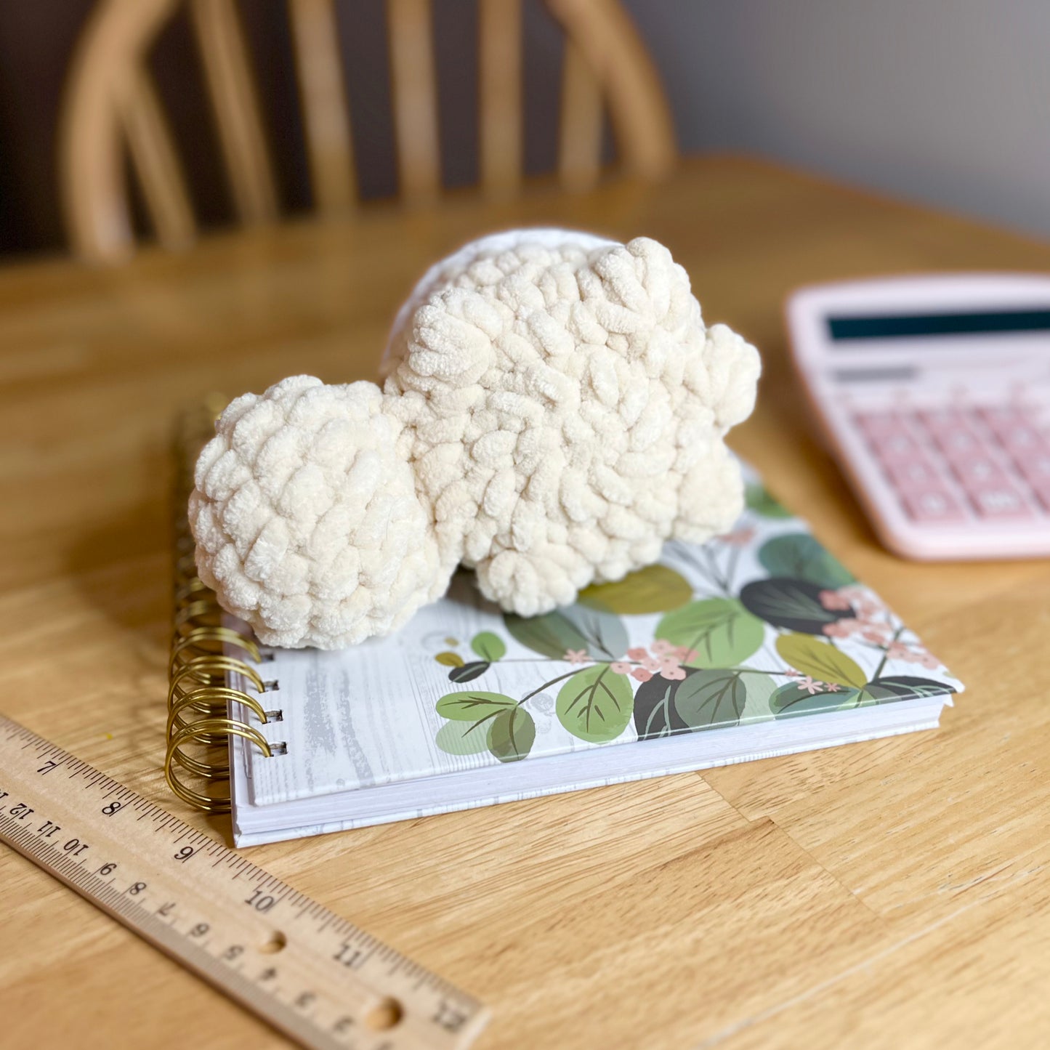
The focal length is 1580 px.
How broad is the gold spiral binding? A rough figure will do. About 2 cm.
